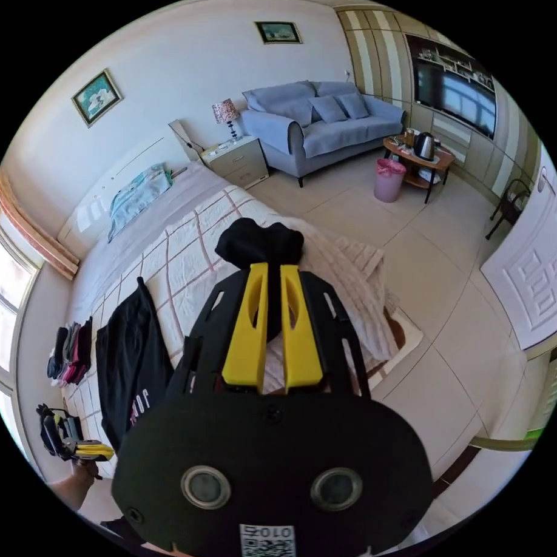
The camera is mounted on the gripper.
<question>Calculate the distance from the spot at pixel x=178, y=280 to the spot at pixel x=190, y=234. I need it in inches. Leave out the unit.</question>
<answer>9.5</answer>
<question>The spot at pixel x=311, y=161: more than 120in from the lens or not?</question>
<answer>No</answer>
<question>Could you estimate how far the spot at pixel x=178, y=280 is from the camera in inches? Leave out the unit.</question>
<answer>22.3</answer>
